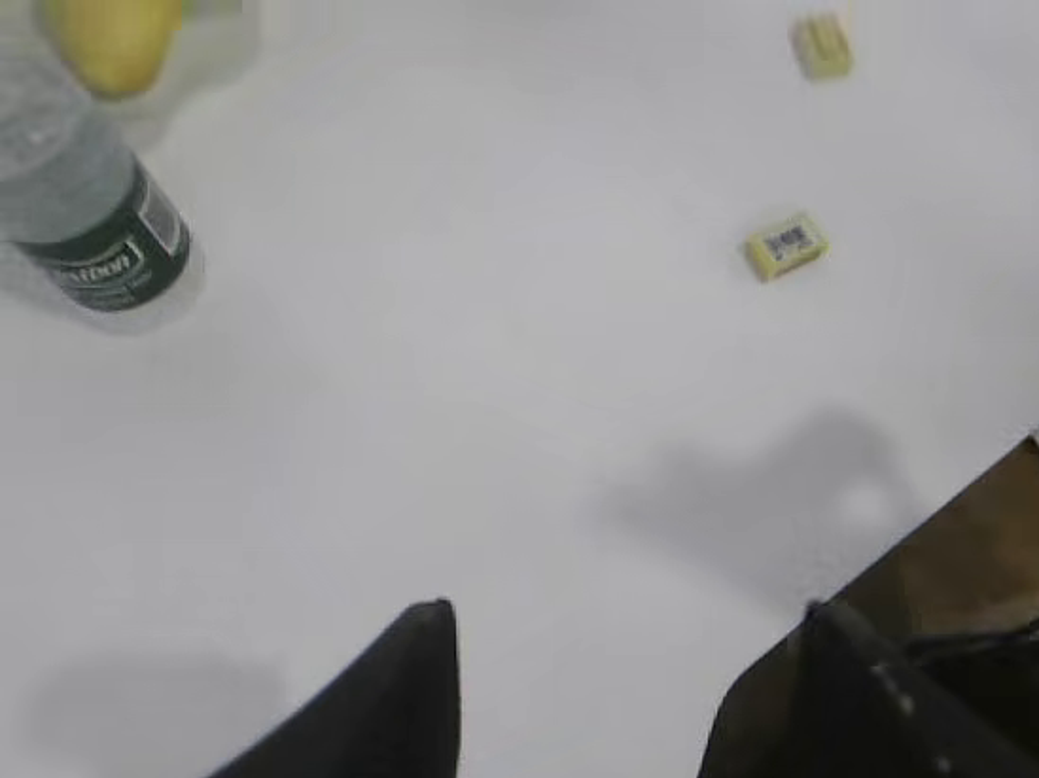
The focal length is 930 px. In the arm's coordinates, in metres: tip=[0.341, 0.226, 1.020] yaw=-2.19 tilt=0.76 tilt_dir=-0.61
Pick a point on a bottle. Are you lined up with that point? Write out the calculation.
Bottle: pixel (86, 212)
Going straight down, the gripper lands at: (619, 756)
Gap right in the image ≈ -0.202 m
Gap up in the image ≈ 0.189 m
Image right, in the arm's axes = (cos(yaw), sin(yaw)) = (cos(-2.19), sin(-2.19)) = (-0.580, -0.814)
Image up, in the arm's axes = (-sin(yaw), cos(yaw)) = (0.814, -0.580)
Move = gap right * image right + gap up * image up = -0.202 * (-0.580, -0.814) + 0.189 * (0.814, -0.580) = (0.271, 0.055) m
Target = tip + move = (0.341, 0.226) + (0.271, 0.055) = (0.612, 0.281) m
Length of the move = sqrt(0.271^2 + 0.055^2) = 0.277 m
Lined up (within 0.02 m)? 0.277 >= 0.02, so no
